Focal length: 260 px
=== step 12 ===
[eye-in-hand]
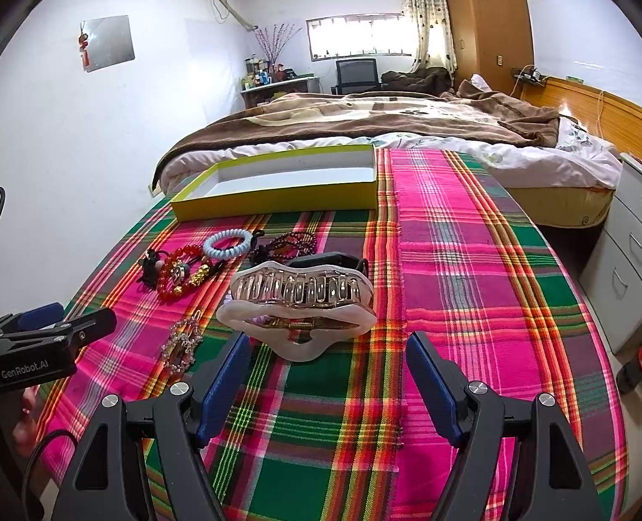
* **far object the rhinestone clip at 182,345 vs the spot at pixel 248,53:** The spot at pixel 248,53
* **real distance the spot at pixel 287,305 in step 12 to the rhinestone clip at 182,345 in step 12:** 9.8 cm
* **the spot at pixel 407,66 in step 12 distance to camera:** 208.2 cm
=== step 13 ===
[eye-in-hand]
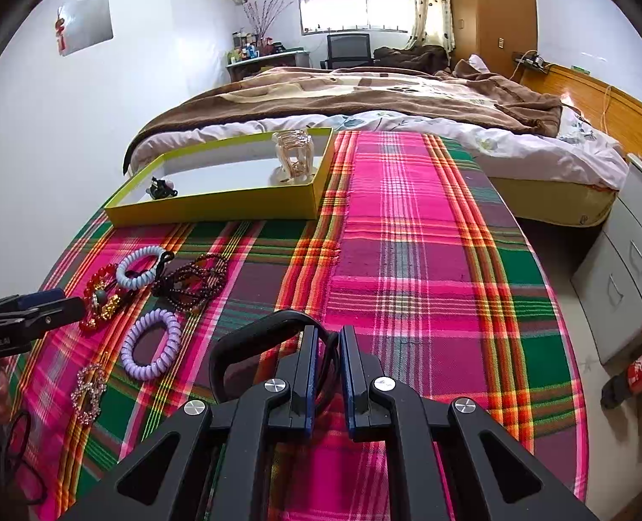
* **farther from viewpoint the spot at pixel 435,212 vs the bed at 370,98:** The bed at 370,98
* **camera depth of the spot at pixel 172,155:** 34.4 cm
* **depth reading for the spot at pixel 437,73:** 146.2 cm
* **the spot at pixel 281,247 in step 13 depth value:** 20.0 cm
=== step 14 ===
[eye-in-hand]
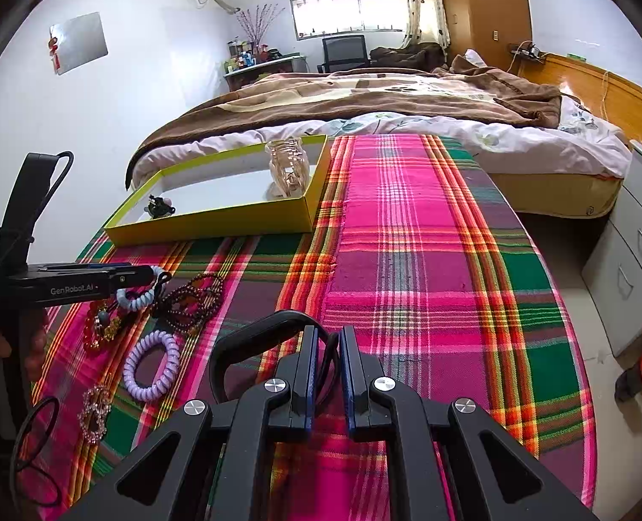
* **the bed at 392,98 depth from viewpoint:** 75.8 cm
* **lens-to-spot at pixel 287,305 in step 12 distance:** 13.5 cm
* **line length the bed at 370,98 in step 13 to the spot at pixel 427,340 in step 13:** 86.0 cm
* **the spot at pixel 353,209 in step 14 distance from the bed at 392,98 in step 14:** 77.0 cm
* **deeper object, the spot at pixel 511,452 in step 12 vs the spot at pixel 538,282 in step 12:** The spot at pixel 538,282 in step 12
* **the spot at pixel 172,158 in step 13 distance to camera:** 34.6 cm
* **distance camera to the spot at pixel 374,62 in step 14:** 188.4 cm
